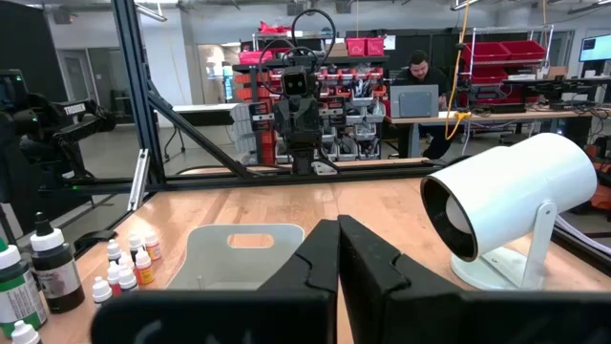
Camera's-eye view: which sideways move, left or right, would carry the gripper clear of the bottle at (53,263)? right
With x growing to the right, is centre_x minus the white cap at (102,291)'s x greater than zero? yes
